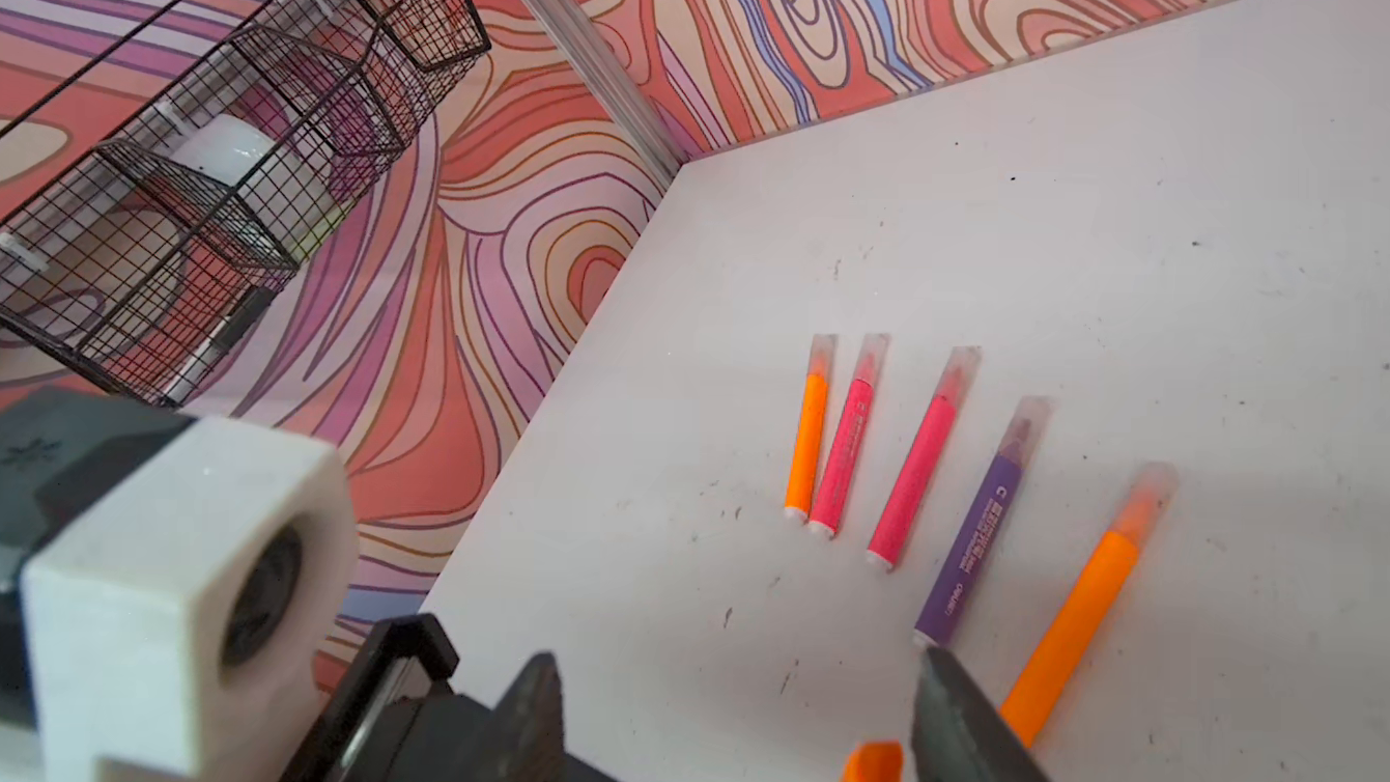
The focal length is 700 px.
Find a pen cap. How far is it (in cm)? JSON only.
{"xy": [873, 340], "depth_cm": 49.0}
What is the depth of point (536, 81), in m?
0.80
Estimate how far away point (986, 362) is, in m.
0.43
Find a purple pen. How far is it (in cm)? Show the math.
Location: (942, 613)
Endpoints: (927, 644), (1038, 397)
Size in pixels = sqrt((1038 - 927)^2 + (644 - 397)^2) = 271 px
Real size: about 13.7 cm
Depth = focal length * real size / size in pixels = 700 * 13.7 / 271 = 35.4 cm
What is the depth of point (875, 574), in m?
0.38
